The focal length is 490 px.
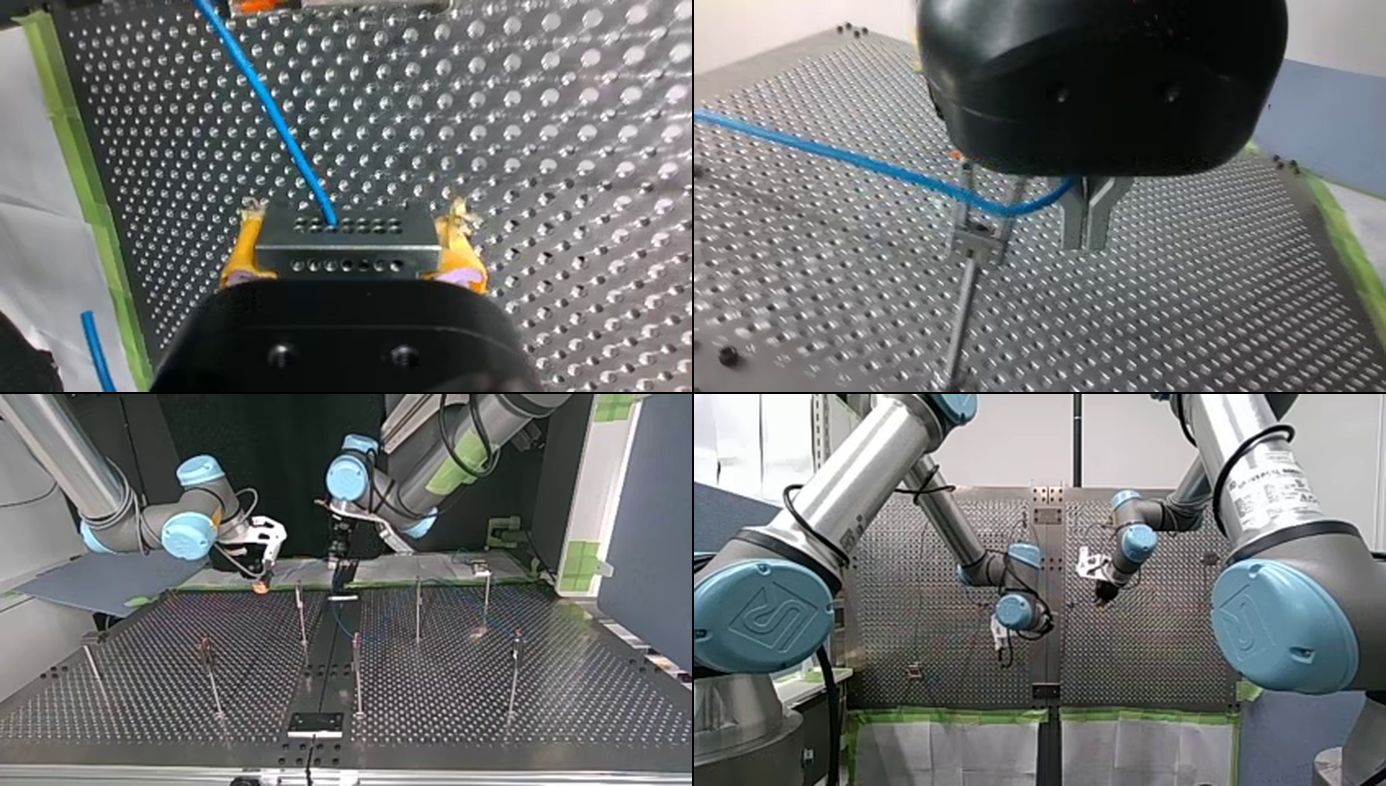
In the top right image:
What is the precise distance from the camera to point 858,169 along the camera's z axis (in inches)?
19.95

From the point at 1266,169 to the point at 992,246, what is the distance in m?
0.680

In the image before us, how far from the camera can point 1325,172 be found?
36.52 inches

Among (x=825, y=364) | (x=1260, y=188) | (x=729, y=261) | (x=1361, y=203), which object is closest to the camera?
(x=825, y=364)

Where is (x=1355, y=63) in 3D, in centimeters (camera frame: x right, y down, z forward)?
(77.4, -35.8, 123.8)

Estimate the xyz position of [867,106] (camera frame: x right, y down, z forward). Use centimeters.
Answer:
(-22.2, -12.6, 62.7)

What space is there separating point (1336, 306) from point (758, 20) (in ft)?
4.577

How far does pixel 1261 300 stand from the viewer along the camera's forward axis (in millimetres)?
490

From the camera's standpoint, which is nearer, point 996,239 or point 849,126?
point 996,239

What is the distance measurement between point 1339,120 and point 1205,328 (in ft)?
2.862

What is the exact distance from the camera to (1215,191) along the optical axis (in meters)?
0.683

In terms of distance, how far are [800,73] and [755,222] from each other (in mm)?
328

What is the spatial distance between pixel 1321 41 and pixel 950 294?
3.951ft

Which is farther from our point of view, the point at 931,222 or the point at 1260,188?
the point at 1260,188

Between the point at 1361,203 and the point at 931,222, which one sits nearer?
the point at 931,222

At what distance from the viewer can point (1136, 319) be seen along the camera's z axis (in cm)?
41.8

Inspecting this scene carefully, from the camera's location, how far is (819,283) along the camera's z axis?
0.365 metres

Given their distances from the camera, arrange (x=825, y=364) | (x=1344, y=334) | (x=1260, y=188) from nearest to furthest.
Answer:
1. (x=825, y=364)
2. (x=1344, y=334)
3. (x=1260, y=188)

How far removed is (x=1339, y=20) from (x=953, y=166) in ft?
3.576

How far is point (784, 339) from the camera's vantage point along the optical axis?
320 mm

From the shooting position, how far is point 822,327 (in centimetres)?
33.3

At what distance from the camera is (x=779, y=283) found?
35.7cm

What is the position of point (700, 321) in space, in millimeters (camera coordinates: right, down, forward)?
(-217, 72, 314)
